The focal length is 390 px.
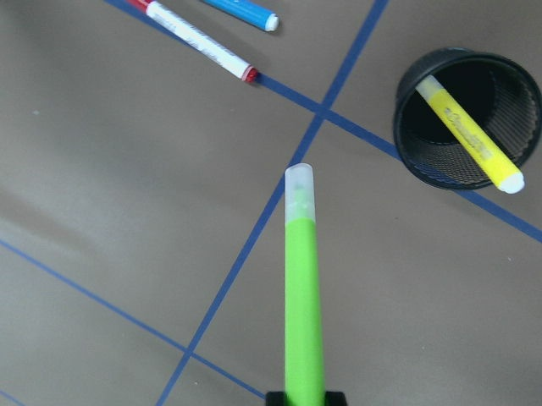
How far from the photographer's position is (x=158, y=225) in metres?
0.512

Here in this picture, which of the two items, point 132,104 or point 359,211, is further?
point 132,104

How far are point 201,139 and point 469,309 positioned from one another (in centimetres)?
34.2

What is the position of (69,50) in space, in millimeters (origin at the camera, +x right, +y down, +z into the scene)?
(-239, -180, 462)

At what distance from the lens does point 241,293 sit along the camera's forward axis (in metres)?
0.504

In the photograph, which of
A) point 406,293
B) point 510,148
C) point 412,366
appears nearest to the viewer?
point 510,148

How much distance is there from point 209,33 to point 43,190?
348 mm

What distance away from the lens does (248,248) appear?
47.5cm

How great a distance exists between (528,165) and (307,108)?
0.203 metres

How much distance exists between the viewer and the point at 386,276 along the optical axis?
42.5 centimetres

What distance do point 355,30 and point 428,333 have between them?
326mm

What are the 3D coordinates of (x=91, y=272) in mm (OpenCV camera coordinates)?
(-270, 108, 589)

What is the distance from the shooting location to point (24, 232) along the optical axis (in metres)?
0.610

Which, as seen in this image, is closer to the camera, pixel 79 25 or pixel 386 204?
pixel 386 204

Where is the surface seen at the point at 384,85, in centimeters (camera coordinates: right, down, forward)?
(10.4, -10.6, 35.8)

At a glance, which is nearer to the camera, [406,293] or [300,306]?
[300,306]

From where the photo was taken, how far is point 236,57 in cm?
38.9

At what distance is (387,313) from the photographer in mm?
440

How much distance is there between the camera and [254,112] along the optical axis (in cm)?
41.1

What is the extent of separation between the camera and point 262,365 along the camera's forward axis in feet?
1.761

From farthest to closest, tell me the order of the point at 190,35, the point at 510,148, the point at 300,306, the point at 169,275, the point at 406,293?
1. the point at 169,275
2. the point at 406,293
3. the point at 190,35
4. the point at 510,148
5. the point at 300,306

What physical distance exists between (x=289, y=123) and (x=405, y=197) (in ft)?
0.455

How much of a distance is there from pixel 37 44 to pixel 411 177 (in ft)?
1.516
